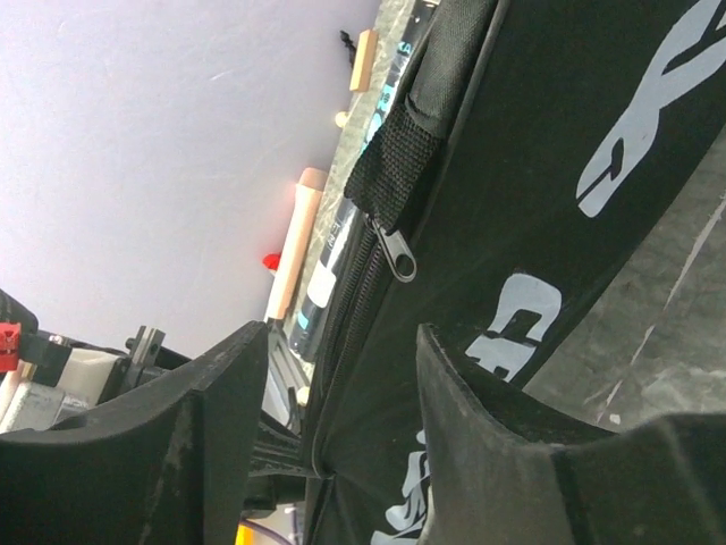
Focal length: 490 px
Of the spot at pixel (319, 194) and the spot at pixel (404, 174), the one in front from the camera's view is the spot at pixel (404, 174).
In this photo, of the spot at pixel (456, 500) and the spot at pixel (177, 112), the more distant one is the spot at pixel (177, 112).
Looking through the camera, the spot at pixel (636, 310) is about 296 mm away.
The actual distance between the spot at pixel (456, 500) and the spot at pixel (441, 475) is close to 14 mm.
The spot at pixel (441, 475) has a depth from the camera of 95 mm.
